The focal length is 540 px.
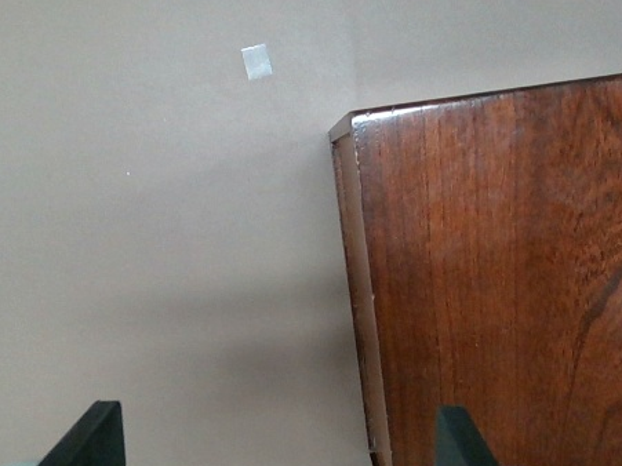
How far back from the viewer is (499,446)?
13.56 inches

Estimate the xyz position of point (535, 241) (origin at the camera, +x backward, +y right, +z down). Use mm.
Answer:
(-328, 135, 6)

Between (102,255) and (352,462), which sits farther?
(352,462)

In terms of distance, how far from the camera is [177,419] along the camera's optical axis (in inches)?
21.58

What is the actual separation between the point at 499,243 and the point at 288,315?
26.3 centimetres

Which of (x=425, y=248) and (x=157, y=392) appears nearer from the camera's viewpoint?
(x=425, y=248)

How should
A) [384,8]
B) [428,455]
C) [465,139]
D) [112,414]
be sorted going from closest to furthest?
[112,414], [465,139], [428,455], [384,8]

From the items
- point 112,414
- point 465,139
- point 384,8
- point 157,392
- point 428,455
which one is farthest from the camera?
point 157,392

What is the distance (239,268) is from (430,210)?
258 millimetres

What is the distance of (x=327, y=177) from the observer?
0.524 metres

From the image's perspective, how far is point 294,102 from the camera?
0.514 m

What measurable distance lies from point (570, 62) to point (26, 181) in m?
0.536

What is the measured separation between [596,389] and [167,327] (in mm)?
380

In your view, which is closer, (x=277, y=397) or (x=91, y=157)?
(x=91, y=157)

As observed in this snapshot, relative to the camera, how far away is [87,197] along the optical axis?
1.698 feet

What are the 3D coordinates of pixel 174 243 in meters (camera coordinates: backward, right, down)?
(-0.526, -0.136, 0.010)

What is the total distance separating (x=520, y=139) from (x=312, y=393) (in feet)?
1.116

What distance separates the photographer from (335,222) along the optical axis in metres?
0.529

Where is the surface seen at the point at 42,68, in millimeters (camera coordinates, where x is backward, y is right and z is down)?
(-501, -258, -158)

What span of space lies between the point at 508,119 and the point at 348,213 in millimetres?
160

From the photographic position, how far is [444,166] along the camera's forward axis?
0.320m

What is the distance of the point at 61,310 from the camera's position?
1.742 ft

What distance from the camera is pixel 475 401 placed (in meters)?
0.339
